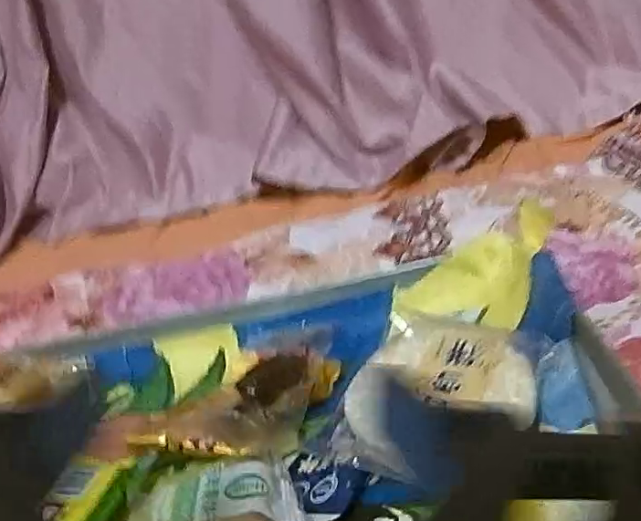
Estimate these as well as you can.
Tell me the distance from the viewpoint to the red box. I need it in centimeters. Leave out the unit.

no red box in this image

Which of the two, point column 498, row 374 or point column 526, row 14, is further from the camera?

point column 526, row 14

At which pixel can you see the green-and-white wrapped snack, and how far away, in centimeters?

column 223, row 503, 21.3 cm

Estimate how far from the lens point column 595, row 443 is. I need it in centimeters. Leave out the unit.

8.5

